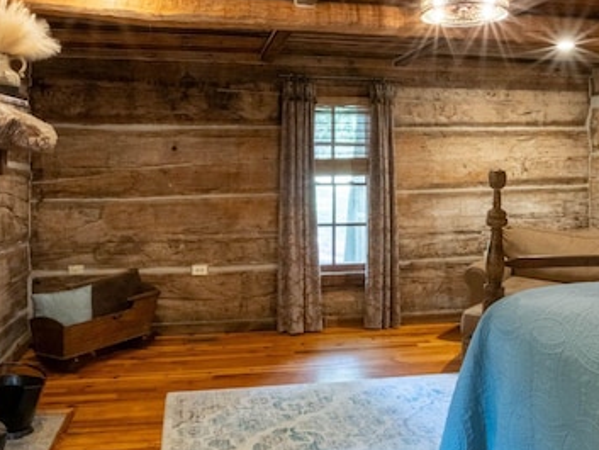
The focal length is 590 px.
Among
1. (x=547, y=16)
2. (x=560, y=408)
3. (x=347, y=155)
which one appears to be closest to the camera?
(x=560, y=408)

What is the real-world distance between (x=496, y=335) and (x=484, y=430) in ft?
1.19

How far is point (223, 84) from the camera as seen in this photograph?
15.9 ft

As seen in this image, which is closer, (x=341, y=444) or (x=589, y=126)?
(x=341, y=444)

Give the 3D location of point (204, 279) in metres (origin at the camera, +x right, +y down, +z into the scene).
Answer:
(-0.79, 0.45, 4.96)

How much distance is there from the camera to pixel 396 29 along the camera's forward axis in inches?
134

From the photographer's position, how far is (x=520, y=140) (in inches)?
213

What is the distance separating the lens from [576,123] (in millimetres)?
5495

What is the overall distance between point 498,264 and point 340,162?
2857 millimetres

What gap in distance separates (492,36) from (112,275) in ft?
10.4

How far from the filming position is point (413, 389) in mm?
3566

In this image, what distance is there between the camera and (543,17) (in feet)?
11.7

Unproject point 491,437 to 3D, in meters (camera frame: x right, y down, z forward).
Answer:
(0.69, 0.76, 2.14)

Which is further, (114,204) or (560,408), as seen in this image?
(114,204)

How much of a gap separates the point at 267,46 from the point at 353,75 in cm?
104

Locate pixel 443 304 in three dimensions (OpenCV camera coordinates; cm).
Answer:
(131, 72, 538)

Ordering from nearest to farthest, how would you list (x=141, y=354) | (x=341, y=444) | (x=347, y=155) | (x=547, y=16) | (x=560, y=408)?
(x=560, y=408), (x=341, y=444), (x=547, y=16), (x=141, y=354), (x=347, y=155)

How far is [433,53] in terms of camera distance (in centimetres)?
474

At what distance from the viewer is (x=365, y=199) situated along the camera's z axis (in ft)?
17.0

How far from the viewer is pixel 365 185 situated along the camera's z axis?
16.9 feet

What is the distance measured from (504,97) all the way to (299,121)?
198 centimetres

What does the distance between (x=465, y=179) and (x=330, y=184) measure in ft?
4.08

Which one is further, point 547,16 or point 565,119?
point 565,119
